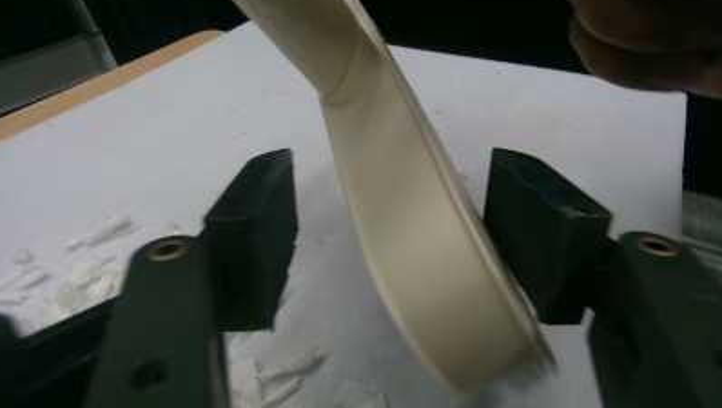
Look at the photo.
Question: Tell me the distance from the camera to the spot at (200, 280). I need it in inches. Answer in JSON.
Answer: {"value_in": 2.8}

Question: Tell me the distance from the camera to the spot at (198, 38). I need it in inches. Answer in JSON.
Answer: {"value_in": 20.7}

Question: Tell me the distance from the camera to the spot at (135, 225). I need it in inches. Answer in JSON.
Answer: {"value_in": 10.2}

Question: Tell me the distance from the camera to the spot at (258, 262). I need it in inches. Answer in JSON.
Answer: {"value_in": 3.2}

